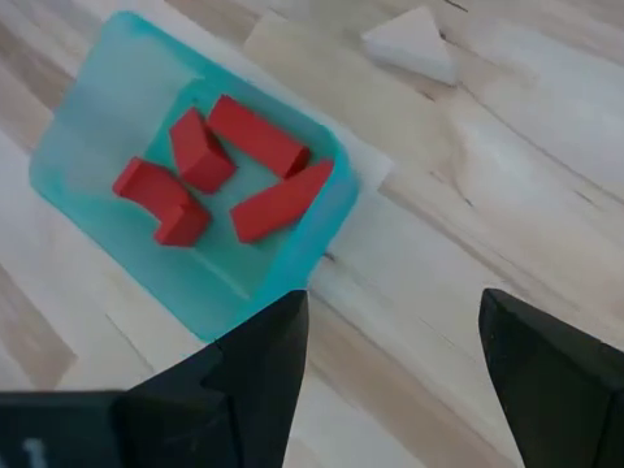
**Question:** Which direction should a lid resting on the small pale wood block at pixel (404,43) be shifted in the image to cover the red bar at pixel (237,124) instead, right or left?
**Answer:** left

**Question:** So that the arms' paths don't cross, which object should the right-hand arm in the image handle, the small pale wood block at pixel (404,43) or the red bar at pixel (237,124)?
**Answer:** the small pale wood block

**Question:** A scan reads the image's pixels row by row starting from the top. Which does it reach first, the red bar at pixel (237,124) or the small pale wood block at pixel (404,43)?
**Answer:** the small pale wood block

